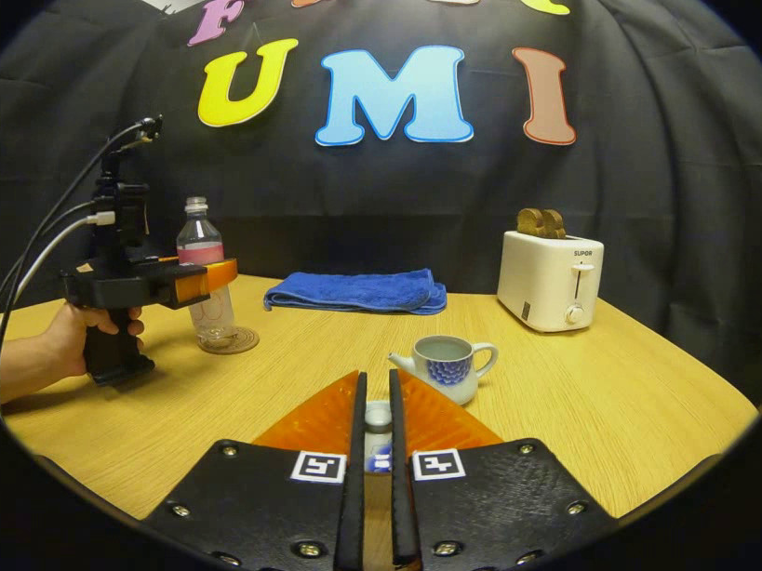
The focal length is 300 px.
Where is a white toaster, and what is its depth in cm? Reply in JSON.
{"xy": [548, 278], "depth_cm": 39.0}
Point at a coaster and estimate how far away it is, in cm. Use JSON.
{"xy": [243, 341], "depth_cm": 36.4}
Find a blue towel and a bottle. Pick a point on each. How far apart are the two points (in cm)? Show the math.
Blue towel: at (399, 292), depth ≈ 55.5 cm
Bottle: at (201, 244), depth ≈ 30.1 cm
Offset across the image ≈ 26.6 cm
Depth offset = 55.5 - 30.1 = 25.4 cm
Distance = sqrt(offset across the image^2 + depth offset^2) = sqrt(26.6^2 + 25.4^2) = 36.8 cm
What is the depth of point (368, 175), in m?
0.63
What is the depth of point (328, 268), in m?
0.69
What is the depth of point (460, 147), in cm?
59.2
